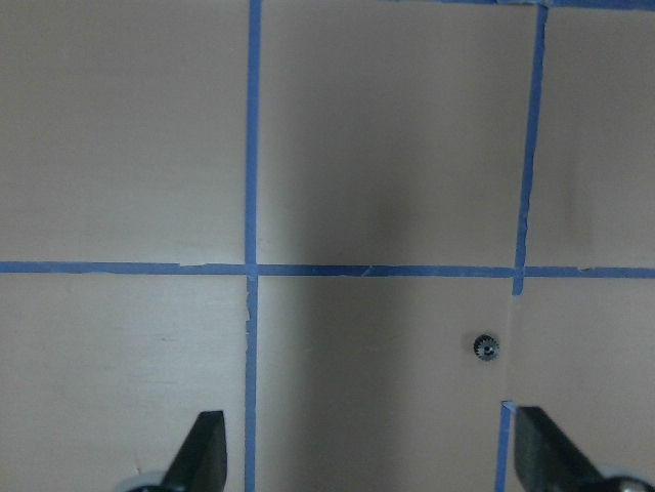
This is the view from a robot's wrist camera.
Query: you're the gripper. is the gear less than 20 cm from your fingertips?
Result: Nope
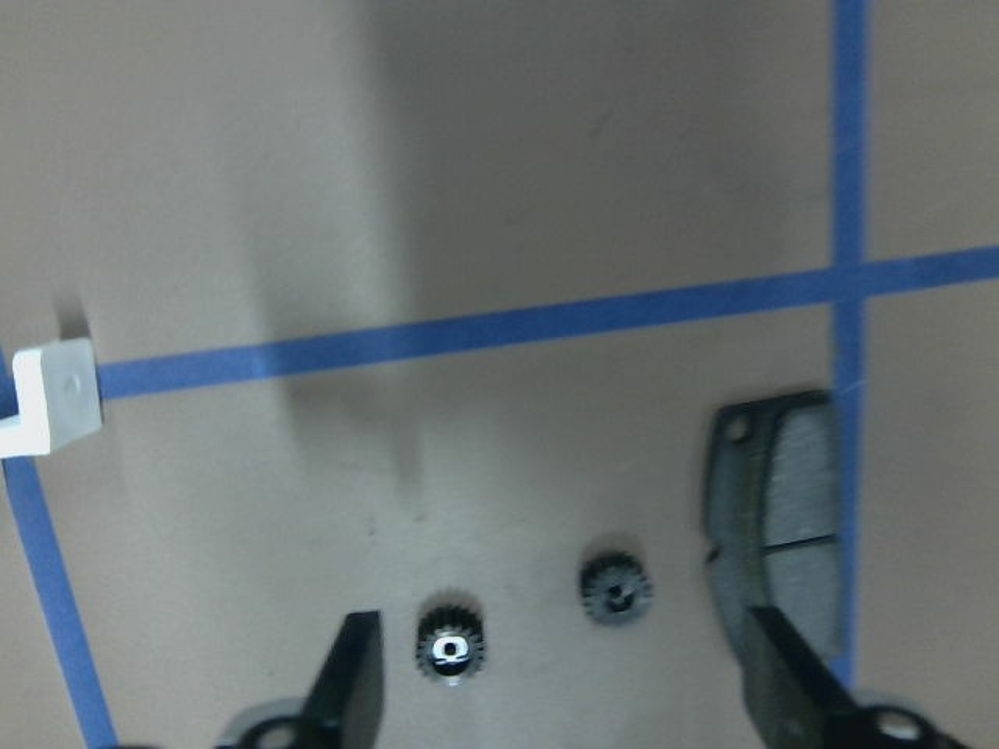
Query: you're the gripper. is the gear @ column 615, row 589 less than 5 cm from your fingertips?
Result: Nope
